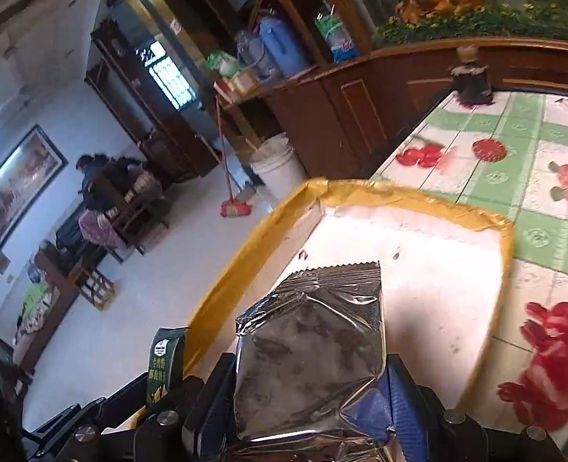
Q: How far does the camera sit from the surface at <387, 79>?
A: 112.8 cm
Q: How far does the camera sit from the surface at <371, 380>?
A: 8.9 cm
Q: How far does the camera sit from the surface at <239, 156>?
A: 235.8 cm
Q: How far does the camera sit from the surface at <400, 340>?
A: 17.3 cm
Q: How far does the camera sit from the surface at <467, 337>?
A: 15.0 cm
